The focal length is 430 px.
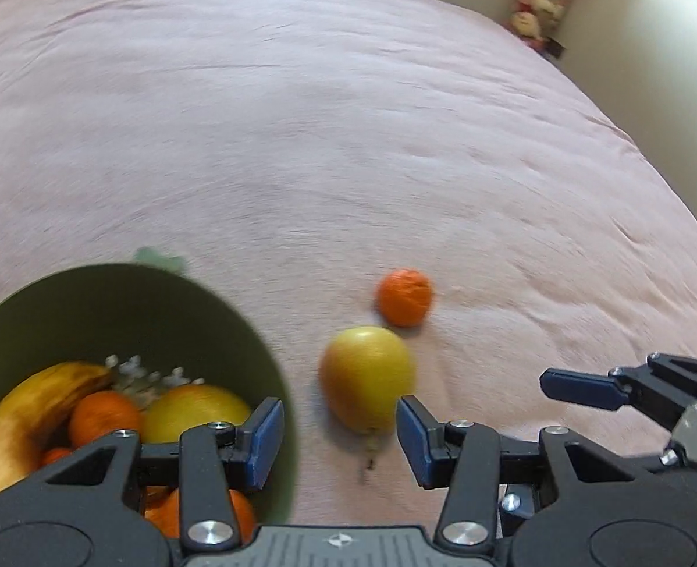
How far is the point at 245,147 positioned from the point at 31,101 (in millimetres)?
330

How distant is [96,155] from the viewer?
1.281 ft

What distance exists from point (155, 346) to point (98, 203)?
0.588 feet

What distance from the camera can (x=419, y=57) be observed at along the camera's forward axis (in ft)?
2.607

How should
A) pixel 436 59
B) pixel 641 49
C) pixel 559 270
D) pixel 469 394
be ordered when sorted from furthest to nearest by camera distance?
pixel 641 49 → pixel 436 59 → pixel 559 270 → pixel 469 394

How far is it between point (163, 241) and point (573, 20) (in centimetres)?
253.1

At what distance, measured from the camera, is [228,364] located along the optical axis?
0.242 m

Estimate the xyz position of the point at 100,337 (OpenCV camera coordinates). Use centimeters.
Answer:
(-16.0, 3.3, 24.7)

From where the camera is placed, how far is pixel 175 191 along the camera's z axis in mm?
382

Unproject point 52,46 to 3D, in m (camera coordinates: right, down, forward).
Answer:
(-0.514, -0.427, 0.547)

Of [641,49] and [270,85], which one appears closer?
[270,85]

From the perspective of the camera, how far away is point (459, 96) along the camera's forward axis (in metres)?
0.699

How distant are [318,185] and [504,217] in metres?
0.220

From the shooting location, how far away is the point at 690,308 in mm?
502

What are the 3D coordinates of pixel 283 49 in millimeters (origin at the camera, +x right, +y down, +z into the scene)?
(-110, -404, 664)

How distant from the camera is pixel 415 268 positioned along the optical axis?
39.3 cm

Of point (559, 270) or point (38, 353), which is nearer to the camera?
point (38, 353)

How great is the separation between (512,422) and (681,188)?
5.827 feet

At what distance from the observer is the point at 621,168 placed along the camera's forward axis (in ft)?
2.473

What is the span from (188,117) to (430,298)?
35.6cm

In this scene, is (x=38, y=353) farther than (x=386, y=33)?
No

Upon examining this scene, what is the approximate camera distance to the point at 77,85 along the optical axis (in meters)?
0.474

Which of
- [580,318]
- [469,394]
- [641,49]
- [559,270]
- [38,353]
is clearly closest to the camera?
[38,353]
